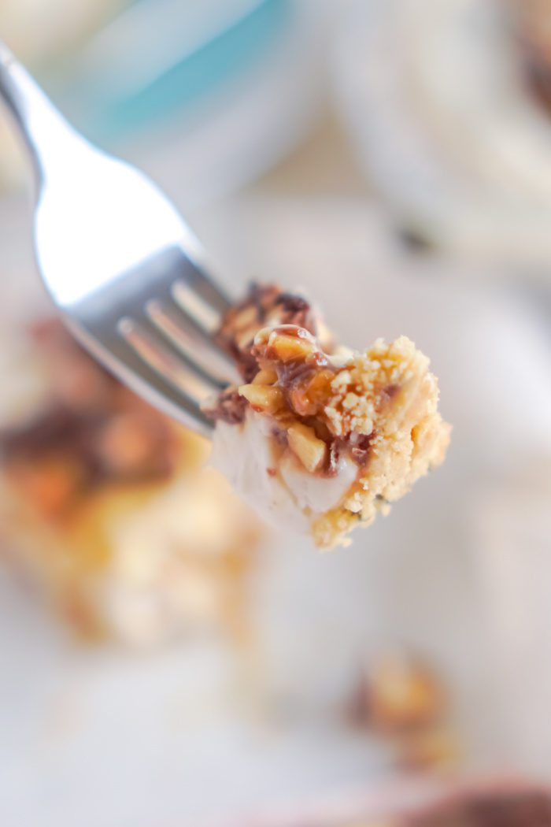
Query: Can you tell how far the spot at (45, 213) is from the camera?
[A] 8.9 in
[B] 12.7 in
Result: A
Query: Check whether the distance from the camera to the toasted nut cluster @ (259, 318) is below 5 in.
[A] No
[B] Yes
Result: A
Query: At what distance from the camera does the spot at (119, 303) appear?
[A] 15.8 in
[B] 4.9 in
[C] 28.5 in
[D] 8.8 in
Result: D
Query: What's the straight distance from the white cheesecake filling @ (275, 473) over to the cheesecake bite @ (322, 419)?
Result: 0.6 in.
Query: Which of the nut piece @ (306, 446) and the fork tine @ (148, 379) is at the front, depth-wise?
[A] the nut piece
[B] the fork tine
Result: A
